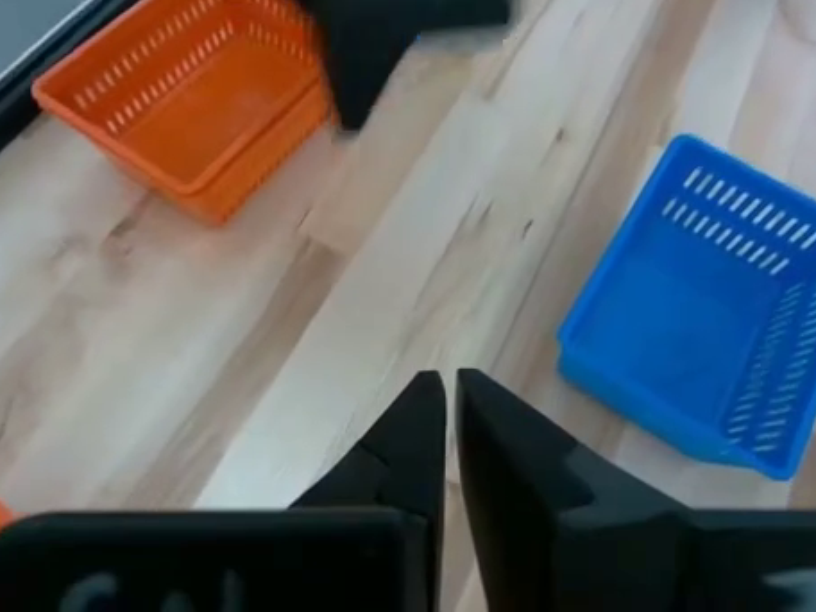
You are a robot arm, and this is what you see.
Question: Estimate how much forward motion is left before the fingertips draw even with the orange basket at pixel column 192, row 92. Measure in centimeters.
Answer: Still 29.5 cm.

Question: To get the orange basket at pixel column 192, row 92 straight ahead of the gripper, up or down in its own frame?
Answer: Move the gripper up.

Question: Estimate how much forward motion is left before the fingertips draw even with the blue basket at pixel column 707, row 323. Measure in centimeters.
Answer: Still 21.2 cm.

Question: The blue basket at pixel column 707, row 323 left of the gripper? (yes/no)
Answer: no

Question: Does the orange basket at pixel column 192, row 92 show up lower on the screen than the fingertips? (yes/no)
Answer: No.

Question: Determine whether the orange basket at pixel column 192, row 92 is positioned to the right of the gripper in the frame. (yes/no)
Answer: no

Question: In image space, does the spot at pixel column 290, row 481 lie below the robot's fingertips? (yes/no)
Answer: Yes.

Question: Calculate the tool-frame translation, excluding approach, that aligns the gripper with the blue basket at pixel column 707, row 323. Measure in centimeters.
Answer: The gripper should go 17.0 cm right and 7.3 cm down.

